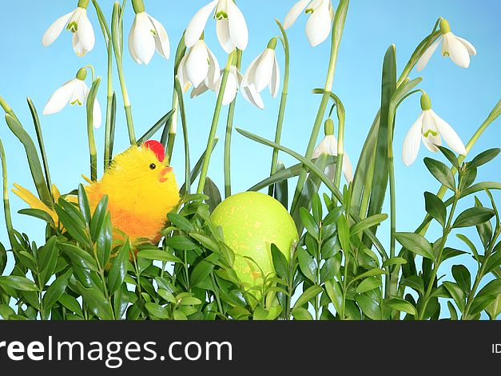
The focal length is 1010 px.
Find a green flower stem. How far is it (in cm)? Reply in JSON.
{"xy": [328, 86], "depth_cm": 49.9}
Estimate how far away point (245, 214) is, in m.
0.463
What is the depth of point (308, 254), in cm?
44.5
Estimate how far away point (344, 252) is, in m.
0.445
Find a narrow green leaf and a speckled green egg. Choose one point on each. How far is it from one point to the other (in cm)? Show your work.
Narrow green leaf: at (383, 134), depth ≈ 48.4 cm
Speckled green egg: at (254, 232), depth ≈ 45.9 cm
Gap in the image plane ≈ 7.6 cm
Depth gap = 48.4 - 45.9 = 2.5 cm
Distance = √(gap in the image plane² + depth gap²) = √(7.6² + 2.5²) = 8.0 cm
